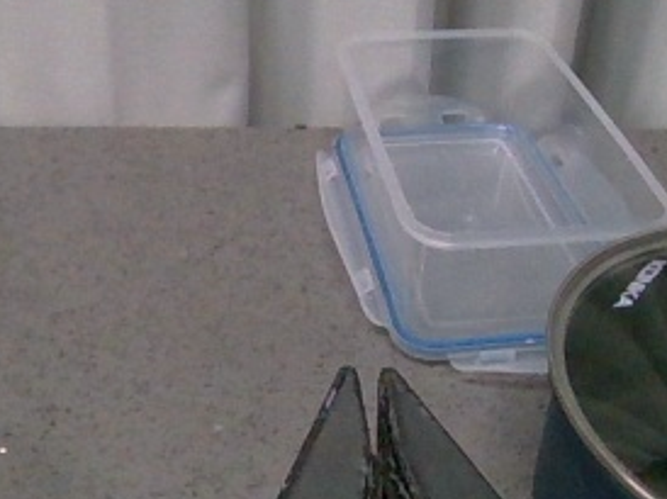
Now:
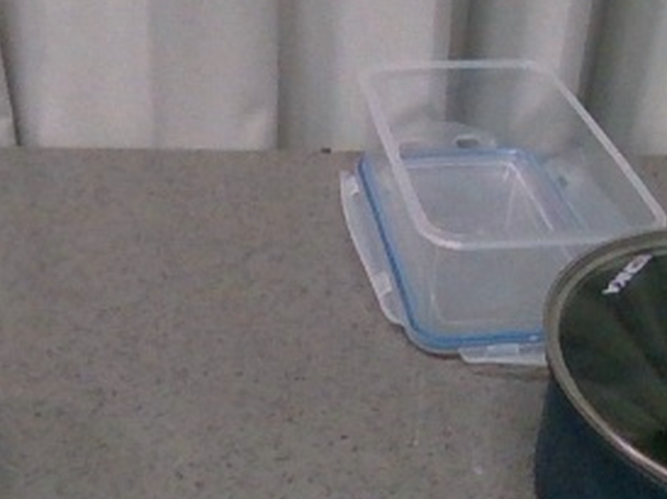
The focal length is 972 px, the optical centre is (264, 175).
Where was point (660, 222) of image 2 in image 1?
out of view
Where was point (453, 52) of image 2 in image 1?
[438, 21]
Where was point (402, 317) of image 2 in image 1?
[386, 319]
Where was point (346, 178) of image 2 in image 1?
[324, 159]
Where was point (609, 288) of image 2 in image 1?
[621, 301]
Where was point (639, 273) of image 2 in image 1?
[653, 282]
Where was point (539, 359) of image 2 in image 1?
[537, 366]
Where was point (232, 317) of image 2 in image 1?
[199, 319]
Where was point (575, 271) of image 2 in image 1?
[581, 277]
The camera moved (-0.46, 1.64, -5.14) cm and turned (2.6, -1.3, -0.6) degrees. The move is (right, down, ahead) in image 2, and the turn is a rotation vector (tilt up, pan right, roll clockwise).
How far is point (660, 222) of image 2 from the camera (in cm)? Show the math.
Match in image 1: out of view, so can't triangulate
Depth by eye ≈ 49.1 cm
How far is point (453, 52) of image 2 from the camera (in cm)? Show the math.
Match in image 1: (438, 21)
Lens distortion: small
Without the rotation = (438, 21) rotated by (-2.6, 1.3, 0.6) degrees = (461, 67)
Shift in y = 67 - 52 = 15 px
Pixels from centre = 67 - 175 = -108 px
Depth = (focal length * move down - pixels from centre * move ahead) / shift = (972 * 1.64 - (-108) * (-5.14)) / 15 = (1594.08 - 555.12) / 15 = 1038.96 / 15 = 69.3 cm
